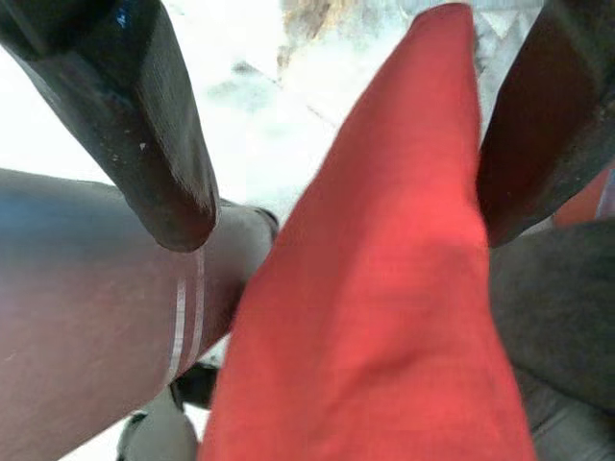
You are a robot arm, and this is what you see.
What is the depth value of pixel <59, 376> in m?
The z-distance from the camera to pixel <59, 376> is 0.090 m.
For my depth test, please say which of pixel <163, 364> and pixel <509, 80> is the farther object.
In this photo, of pixel <163, 364> and pixel <509, 80>, the more distant one is pixel <163, 364>.
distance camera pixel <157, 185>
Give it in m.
The depth of pixel <157, 185> is 0.066 m.
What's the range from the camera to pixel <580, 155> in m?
From where the picture was taken, pixel <580, 155> is about 0.060 m away.
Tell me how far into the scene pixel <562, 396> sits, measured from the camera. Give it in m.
From the lens, pixel <562, 396> is about 0.348 m away.
